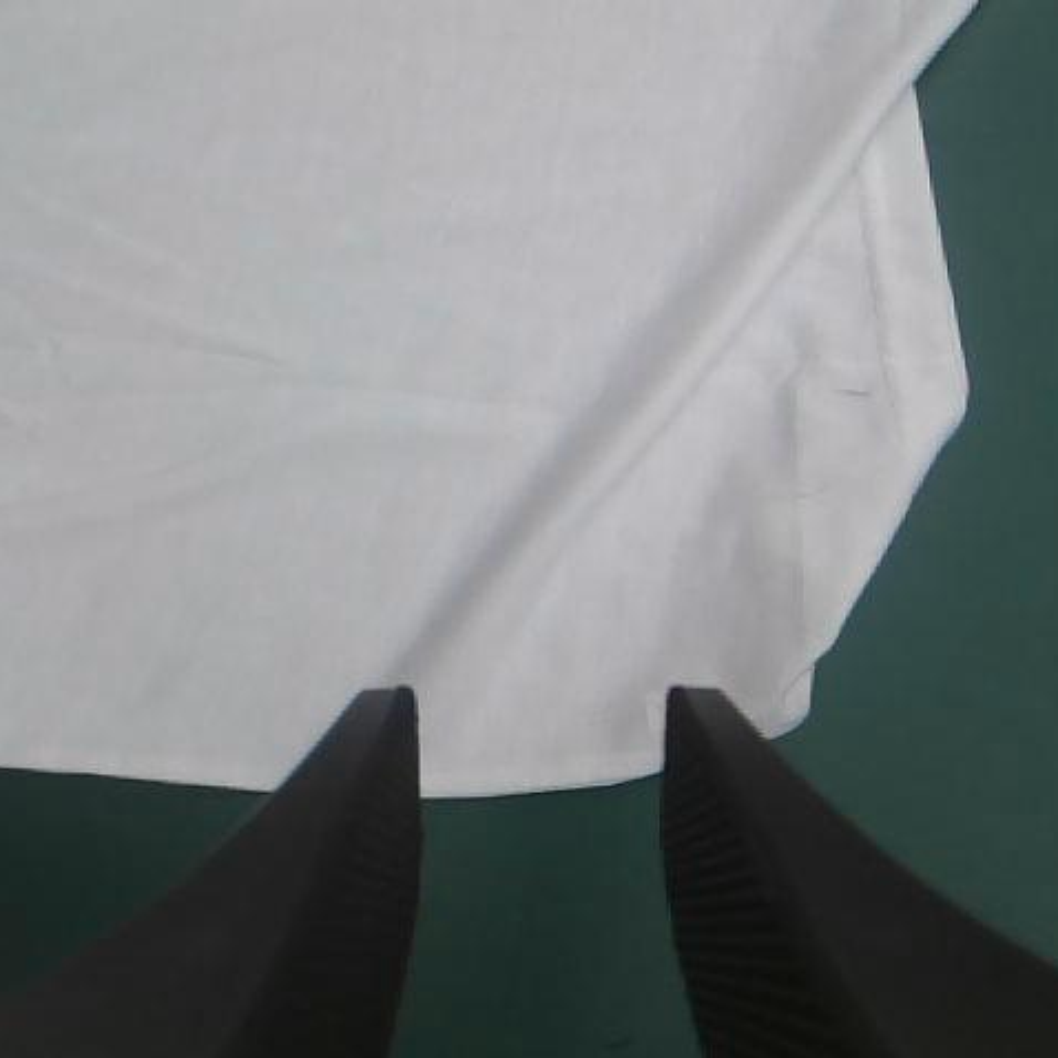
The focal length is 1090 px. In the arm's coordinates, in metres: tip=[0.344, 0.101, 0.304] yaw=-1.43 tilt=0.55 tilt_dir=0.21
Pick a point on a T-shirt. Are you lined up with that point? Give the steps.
T-shirt: at (370, 333)
Where the gripper would land: (549, 715)
Offset right in the image ≈ -0.061 m
Offset up in the image ≈ 0.125 m
Image right, in the arm's axes = (cos(yaw), sin(yaw)) = (cos(-1.43), sin(-1.43)) = (0.140, -0.990)
Image up, in the arm's axes = (-sin(yaw), cos(yaw)) = (0.990, 0.140)
Move = offset right · image right + offset up · image up = -0.061 · (0.140, -0.990) + 0.125 · (0.990, 0.140) = (0.115, 0.078) m
Goal = tip + move = (0.344, 0.101) + (0.115, 0.078) = (0.459, 0.179) m
Distance to move = √(0.115² + 0.078²) = 0.139 m
Lined up (within 0.02 m)? 0.139 ≥ 0.02, so no
